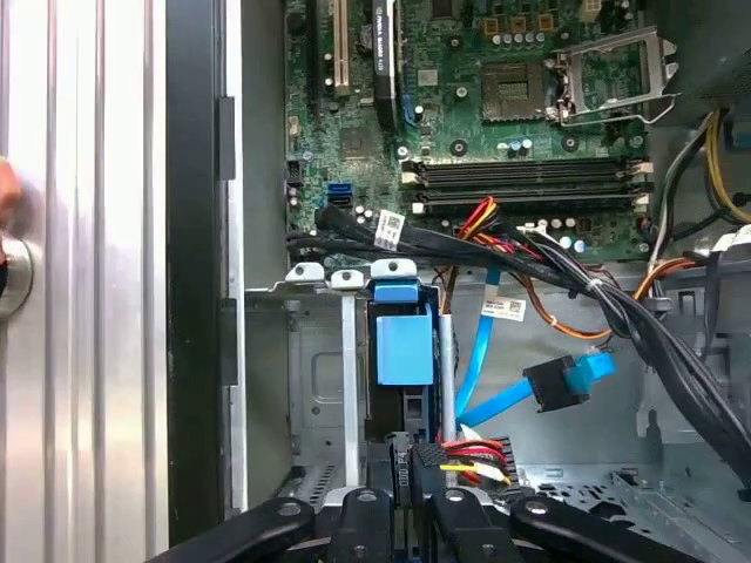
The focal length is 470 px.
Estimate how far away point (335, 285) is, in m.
0.18
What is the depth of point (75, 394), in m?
0.35
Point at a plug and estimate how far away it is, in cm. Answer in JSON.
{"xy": [469, 452], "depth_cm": 18.1}
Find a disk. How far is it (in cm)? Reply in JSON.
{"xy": [403, 347], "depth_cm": 17.7}
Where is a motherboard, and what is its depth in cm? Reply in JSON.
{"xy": [492, 106], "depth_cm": 31.7}
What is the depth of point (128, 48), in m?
0.36
